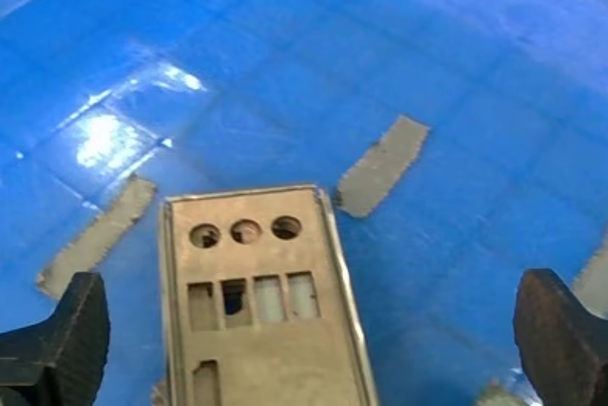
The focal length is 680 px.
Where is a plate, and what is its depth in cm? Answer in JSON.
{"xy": [273, 386], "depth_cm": 15.1}
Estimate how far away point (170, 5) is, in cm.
26.0
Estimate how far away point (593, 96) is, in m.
0.232
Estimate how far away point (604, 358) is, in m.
0.124
